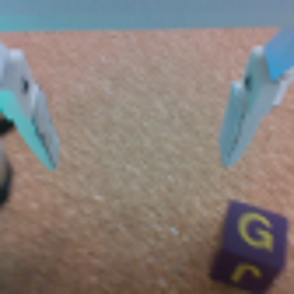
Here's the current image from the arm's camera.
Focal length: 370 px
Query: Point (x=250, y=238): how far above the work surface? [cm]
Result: 3.5 centimeters.
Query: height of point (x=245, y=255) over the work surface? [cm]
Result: 3.4 centimeters.
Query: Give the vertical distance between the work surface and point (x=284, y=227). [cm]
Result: 3.5 centimeters.
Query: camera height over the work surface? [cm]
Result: 21.3 centimeters.
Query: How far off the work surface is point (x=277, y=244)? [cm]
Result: 3.5 centimeters.
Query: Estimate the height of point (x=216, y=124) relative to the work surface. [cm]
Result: 0.0 centimeters.
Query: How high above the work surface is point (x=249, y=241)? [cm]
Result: 3.5 centimeters.
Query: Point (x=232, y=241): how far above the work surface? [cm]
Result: 3.5 centimeters.
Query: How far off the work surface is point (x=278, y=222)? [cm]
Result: 3.5 centimeters.
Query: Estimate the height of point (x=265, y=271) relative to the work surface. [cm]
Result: 2.7 centimeters.
